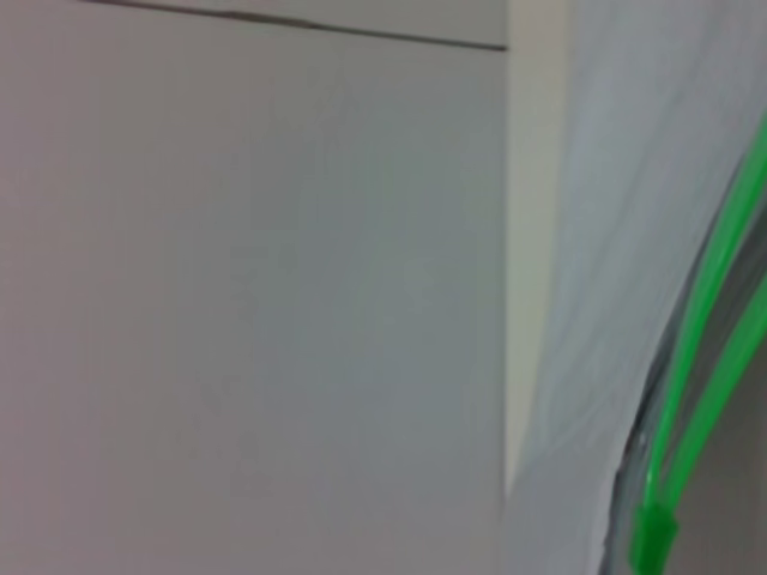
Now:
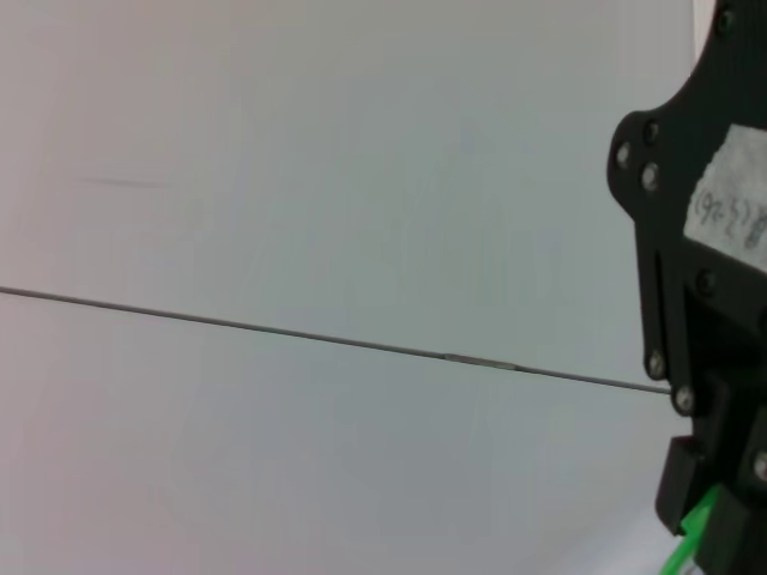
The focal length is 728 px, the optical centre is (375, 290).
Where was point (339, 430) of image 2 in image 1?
[107, 105]
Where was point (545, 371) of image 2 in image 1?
[342, 27]
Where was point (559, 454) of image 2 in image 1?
[359, 120]
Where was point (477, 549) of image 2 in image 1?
[278, 223]
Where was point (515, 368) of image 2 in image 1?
[308, 24]
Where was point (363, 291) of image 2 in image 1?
out of view
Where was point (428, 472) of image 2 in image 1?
[218, 147]
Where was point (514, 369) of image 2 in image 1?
[307, 26]
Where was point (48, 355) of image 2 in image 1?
out of view
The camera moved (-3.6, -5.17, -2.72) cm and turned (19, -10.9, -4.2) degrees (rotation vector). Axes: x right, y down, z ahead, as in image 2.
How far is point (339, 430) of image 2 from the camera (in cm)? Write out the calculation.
Match in image 1: (107, 105)
Lens distortion: small
Without the rotation = (107, 105) rotated by (-19, 10.9, 4.2) degrees = (267, 341)
Disparity in y = 341 - 430 = -89 px
Pixels from centre = 341 - 290 = 51 px
Depth = (focal length * move down - pixels from centre * move ahead) / disparity = (728 * (-5.17) - 51 * (-2.72)) / (-89) = (-3763.76 - (-138.72)) / (-89) = -3625.04 / (-89) = 40.7 cm
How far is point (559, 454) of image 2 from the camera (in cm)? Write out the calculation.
Match in image 1: (359, 120)
Lens distortion: small
Without the rotation = (359, 120) rotated by (-19, 10.9, 4.2) degrees = (502, 369)
Disparity in y = 369 - 454 = -85 px
Pixels from centre = 369 - 290 = 79 px
Depth = (focal length * move down - pixels from centre * move ahead) / disparity = (728 * (-5.17) - 79 * (-2.72)) / (-85) = (-3763.76 - (-214.88)) / (-85) = -3548.88 / (-85) = 41.8 cm
